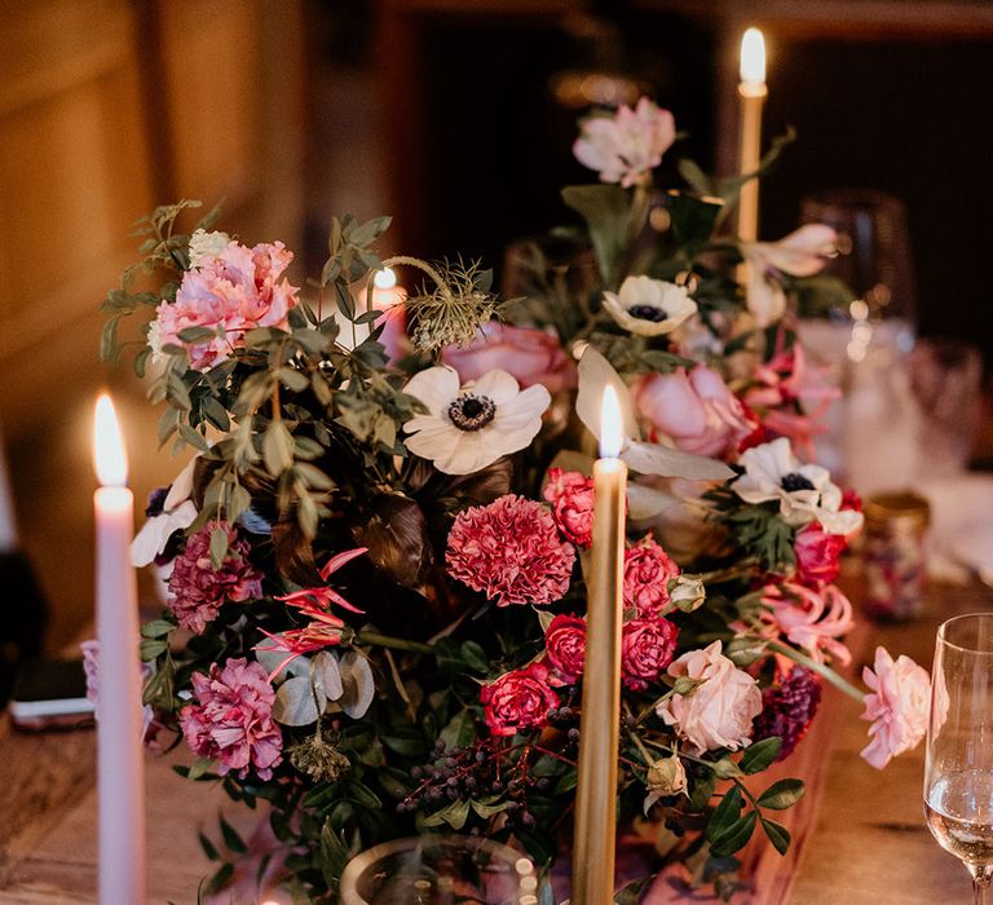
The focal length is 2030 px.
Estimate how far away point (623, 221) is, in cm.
128.3
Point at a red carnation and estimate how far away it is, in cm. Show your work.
Location: (510, 552)
Edge pixels: (451, 529), (570, 575)
Span in the image = sqrt((570 - 451)^2 + (575 - 529)^2) = 128 px
Physical span: about 6.5 cm
Depth = focal length * physical span / span in the image = 2030 * 6.5 / 128 = 103.1 cm
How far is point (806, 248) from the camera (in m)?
1.299
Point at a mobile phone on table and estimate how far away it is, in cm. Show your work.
Location: (51, 696)
Edge pixels: (9, 706), (85, 687)
Span in the image = sqrt((85 - 9)^2 + (706 - 687)^2) = 78 px
Physical span: about 5.2 cm
Depth = focal length * physical span / span in the image = 2030 * 5.2 / 78 = 135.3 cm
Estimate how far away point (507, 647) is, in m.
1.076
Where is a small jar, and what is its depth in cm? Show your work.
Location: (895, 555)
Edge pixels: (892, 618), (897, 493)
Span in the image = sqrt((897 - 892)^2 + (618 - 493)^2) = 125 px
Physical span: about 9.1 cm
Depth = focal length * physical span / span in the image = 2030 * 9.1 / 125 = 147.8 cm
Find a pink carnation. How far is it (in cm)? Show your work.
Location: (228, 300)
Edge pixels: (153, 347), (292, 256)
Span in the image = sqrt((292 - 153)^2 + (347 - 256)^2) = 166 px
Physical span: about 8.3 cm
Depth = focal length * physical span / span in the image = 2030 * 8.3 / 166 = 101.5 cm
